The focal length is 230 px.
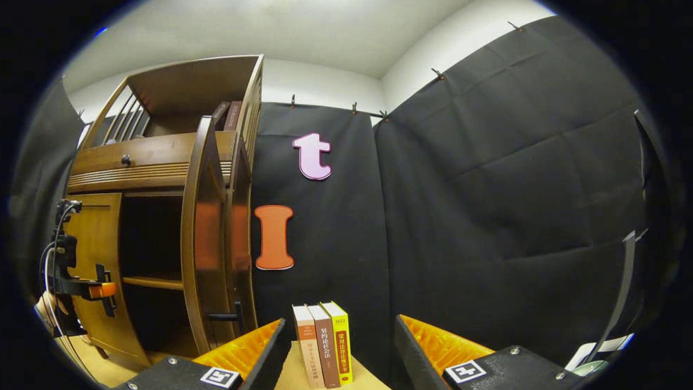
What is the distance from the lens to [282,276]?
88.5 cm

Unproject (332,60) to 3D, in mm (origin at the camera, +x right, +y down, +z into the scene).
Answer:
(-142, -1798, 2168)

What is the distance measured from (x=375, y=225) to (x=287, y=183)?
0.48 meters

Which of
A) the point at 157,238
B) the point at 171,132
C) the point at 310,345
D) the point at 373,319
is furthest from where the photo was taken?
the point at 373,319

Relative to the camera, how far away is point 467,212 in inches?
28.90

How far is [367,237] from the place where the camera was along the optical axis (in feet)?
3.48

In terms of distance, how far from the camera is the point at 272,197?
3.187ft

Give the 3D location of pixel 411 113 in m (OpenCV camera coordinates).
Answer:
(0.357, -0.516, 1.123)

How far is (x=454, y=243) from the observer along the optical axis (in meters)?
0.76

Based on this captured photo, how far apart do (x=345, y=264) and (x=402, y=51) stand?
8.227 feet

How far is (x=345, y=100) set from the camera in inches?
84.84

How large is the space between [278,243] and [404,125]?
3.157 ft

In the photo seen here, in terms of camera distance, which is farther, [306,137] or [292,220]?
[306,137]

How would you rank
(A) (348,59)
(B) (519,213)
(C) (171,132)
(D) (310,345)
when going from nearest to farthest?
(D) (310,345) → (B) (519,213) → (C) (171,132) → (A) (348,59)

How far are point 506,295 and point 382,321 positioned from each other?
66.0 cm

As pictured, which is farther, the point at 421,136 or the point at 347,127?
the point at 347,127

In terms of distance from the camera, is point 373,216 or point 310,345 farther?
point 373,216

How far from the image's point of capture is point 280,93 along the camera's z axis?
1.91 metres

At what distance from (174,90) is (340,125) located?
36.23 inches

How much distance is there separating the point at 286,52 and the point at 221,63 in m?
1.92

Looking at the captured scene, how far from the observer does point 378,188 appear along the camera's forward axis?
117.4cm

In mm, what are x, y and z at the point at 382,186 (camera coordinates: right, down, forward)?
(199, -54, 1212)

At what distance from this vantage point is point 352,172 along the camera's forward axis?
3.786 ft
